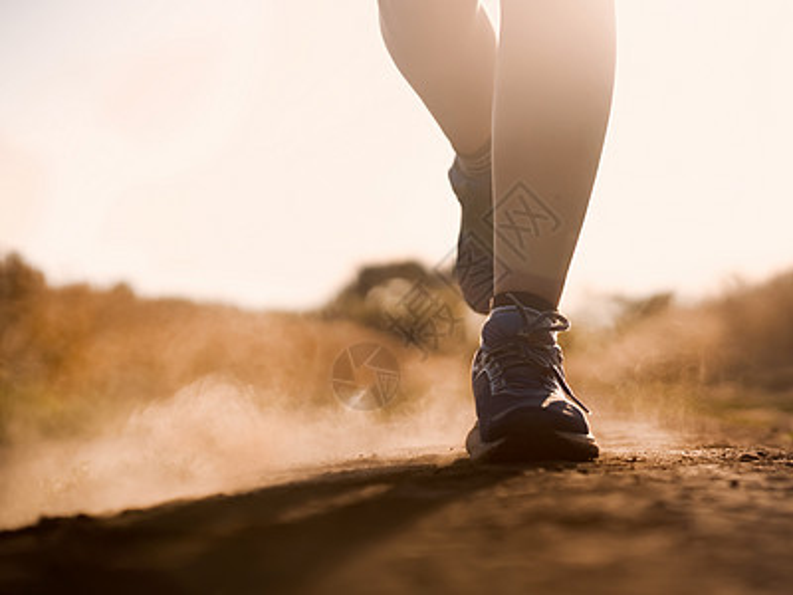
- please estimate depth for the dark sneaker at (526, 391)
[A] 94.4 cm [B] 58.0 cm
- [A]
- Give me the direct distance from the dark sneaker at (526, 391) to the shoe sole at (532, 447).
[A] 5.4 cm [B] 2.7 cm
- [A]
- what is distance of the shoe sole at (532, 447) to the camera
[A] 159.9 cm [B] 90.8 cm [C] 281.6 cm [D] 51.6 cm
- [B]
